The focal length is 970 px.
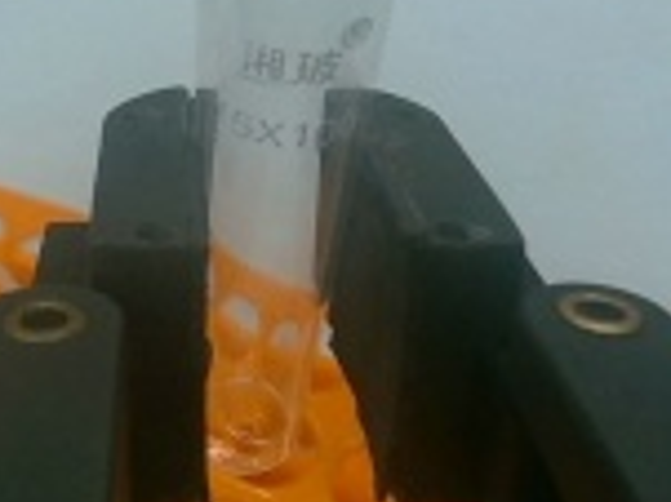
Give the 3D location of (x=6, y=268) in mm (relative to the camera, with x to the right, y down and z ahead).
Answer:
(-76, 4, 217)

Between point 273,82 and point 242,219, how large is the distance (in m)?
0.015

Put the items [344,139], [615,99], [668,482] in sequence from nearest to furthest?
1. [668,482]
2. [344,139]
3. [615,99]

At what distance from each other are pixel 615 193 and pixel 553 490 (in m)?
0.233

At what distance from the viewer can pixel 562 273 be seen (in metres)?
0.277

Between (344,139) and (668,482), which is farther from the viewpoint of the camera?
(344,139)

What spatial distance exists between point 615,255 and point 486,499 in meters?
0.205

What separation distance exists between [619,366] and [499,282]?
13 millimetres

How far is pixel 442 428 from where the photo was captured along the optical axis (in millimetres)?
87

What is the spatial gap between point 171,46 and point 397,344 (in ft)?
0.915

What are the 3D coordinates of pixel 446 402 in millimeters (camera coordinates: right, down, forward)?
(9, 13, 85)

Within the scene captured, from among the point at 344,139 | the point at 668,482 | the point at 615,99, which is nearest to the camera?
the point at 668,482

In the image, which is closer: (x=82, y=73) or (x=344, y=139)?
(x=344, y=139)

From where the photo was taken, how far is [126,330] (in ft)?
0.241

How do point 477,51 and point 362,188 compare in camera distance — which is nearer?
point 362,188

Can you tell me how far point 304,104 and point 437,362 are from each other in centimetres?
2.4

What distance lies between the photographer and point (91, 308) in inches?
2.89

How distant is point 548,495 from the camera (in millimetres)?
77

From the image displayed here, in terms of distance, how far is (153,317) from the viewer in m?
0.079

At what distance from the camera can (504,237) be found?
0.267 feet

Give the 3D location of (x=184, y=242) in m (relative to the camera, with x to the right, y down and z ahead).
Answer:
(-0.012, -0.001, 0.077)

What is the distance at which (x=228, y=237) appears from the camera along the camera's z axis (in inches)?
3.55

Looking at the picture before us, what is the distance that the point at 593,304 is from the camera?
0.080 metres
